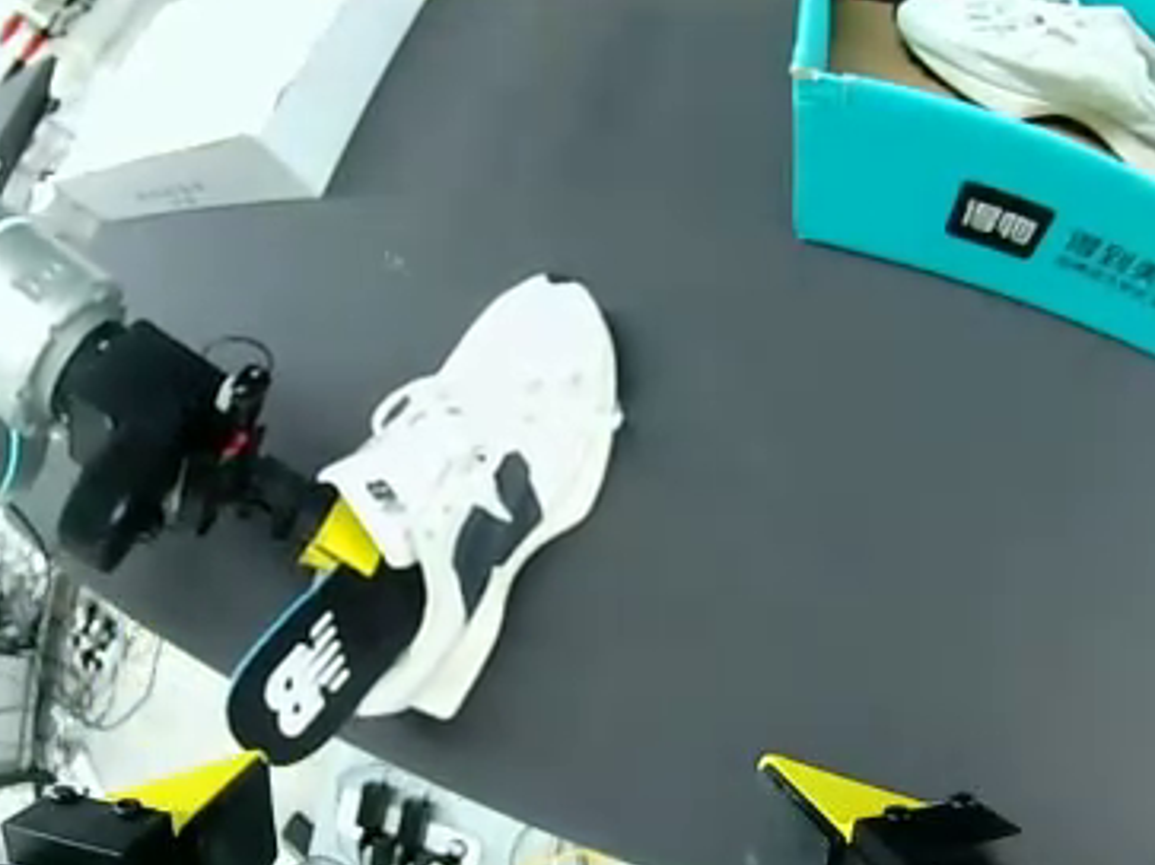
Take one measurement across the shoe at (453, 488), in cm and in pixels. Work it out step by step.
True size ≈ 11.4 cm
Edges: (370, 433), (540, 546)
Apparent size = √((540 - 370)² + (546 - 433)²) = 204 px
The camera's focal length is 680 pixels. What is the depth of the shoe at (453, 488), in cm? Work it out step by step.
Distance = focal length × true size / apparent size = 680 × 11.4 / 204 = 38.0 cm
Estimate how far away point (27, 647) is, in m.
1.547
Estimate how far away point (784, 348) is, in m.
0.386
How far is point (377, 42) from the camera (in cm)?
51.6
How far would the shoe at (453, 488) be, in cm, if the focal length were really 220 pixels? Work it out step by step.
Distance = focal length × true size / apparent size = 220 × 11.4 / 204 = 12.3 cm
